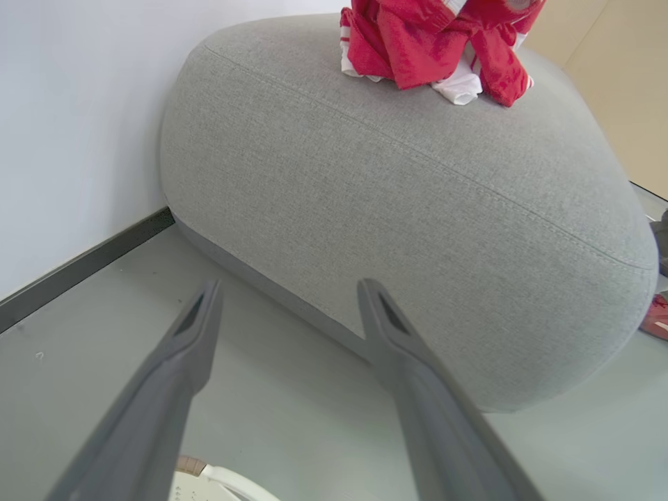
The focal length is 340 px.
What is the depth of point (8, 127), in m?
0.30
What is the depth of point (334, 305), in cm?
39.2
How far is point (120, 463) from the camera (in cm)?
5.5
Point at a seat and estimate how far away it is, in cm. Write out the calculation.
Position in the image: (408, 209)
Opposite edges: (175, 82), (653, 295)
Size in the image = √((653 − 175)² + (295 − 82)²) = 523 px
True size ≈ 49.4 cm
Depth = focal length × true size / size in the image = 340 × 49.4 / 523 = 32.1 cm
